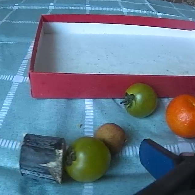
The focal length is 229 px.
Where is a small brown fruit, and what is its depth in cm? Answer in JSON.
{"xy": [110, 134], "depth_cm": 18.0}
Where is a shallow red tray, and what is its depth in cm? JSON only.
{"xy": [87, 87], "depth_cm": 23.8}
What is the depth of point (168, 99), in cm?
25.1
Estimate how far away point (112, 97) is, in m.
0.247
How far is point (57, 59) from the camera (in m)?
0.319
